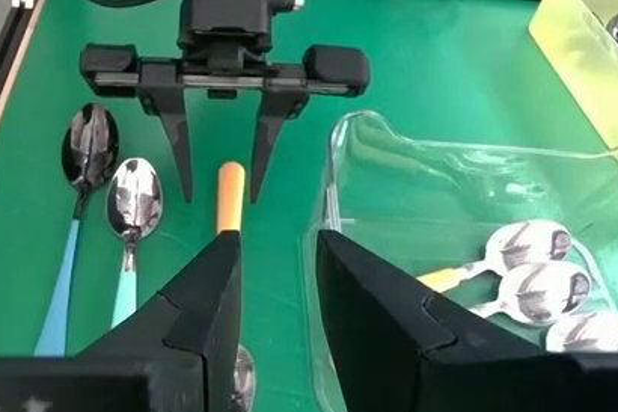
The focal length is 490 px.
- Reading the picture as a north-up map, is the teal handle near x=53, y=335 further south than the orange handle near x=231, y=172?
1. yes
2. no
- 1
- If the photo is rotated 90 degrees clockwise, which ends up farther right: the orange handle near x=231, y=172 or the teal handle near x=53, y=335?
1. the orange handle
2. the teal handle
- 1
- If you push the teal handle near x=53, y=335 sideways from its left side, as seen from the camera, does it move away from the gripper or toward the gripper?
1. away from the gripper
2. toward the gripper
- 2
